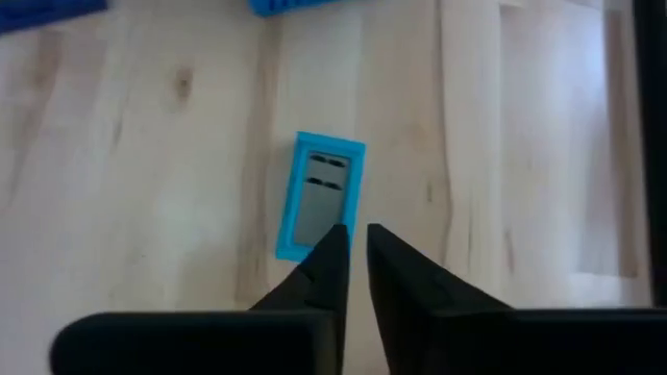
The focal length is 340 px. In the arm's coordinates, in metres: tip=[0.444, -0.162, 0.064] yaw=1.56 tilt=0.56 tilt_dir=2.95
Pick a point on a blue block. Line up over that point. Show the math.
Blue block: at (322, 193)
Where the gripper would land: (337, 247)
Gap right in the picture ≈ -0.010 m
Gap up in the picture ≈ 0.026 m
Picture right, in the arm's axes = (cos(yaw), sin(yaw)) = (cos(1.56), sin(1.56)) = (0.011, 1.000)
Picture up, in the arm's axes = (-sin(yaw), cos(yaw)) = (-1.000, 0.011)
Move = gap right × picture right + gap up × picture up = -0.010 × (0.011, 1.000) + 0.026 × (-1.000, 0.011) = (-0.026, -0.010) m
New position = tip + move = (0.444, -0.162) + (-0.026, -0.010) = (0.418, -0.172) m
Distance to move = √((-0.026)² + (-0.010)²) = 0.028 m
Already lined up (within 0.02 m)? 0.028 ≥ 0.02, so no
